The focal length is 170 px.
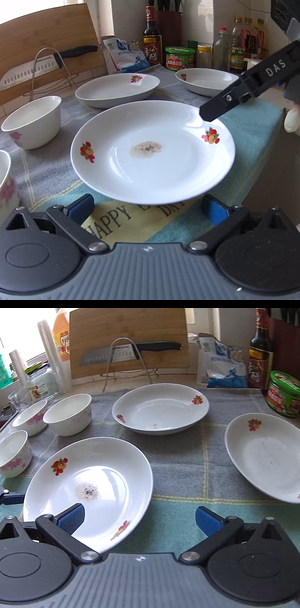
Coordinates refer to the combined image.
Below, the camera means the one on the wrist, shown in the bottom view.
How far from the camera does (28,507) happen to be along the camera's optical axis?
0.584 ft

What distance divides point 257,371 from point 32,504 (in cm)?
52.9

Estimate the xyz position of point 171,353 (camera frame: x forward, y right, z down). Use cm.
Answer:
(37.1, 5.6, -26.1)

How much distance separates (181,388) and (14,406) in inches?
19.98

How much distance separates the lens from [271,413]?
30.1cm

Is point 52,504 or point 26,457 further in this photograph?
point 26,457

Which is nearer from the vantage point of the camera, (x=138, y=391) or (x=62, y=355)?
(x=138, y=391)

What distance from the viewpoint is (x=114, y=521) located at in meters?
0.184

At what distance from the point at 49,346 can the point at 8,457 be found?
0.376 meters

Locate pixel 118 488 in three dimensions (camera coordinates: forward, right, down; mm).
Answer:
(213, -40, 38)

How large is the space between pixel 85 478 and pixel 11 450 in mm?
214

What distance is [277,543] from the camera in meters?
0.054

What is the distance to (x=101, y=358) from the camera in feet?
1.315

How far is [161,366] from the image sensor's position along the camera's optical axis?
0.394m

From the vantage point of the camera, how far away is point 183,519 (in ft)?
0.591

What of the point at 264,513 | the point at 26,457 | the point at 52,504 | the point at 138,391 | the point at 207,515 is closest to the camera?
the point at 207,515

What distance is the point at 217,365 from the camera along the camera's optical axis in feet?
1.187
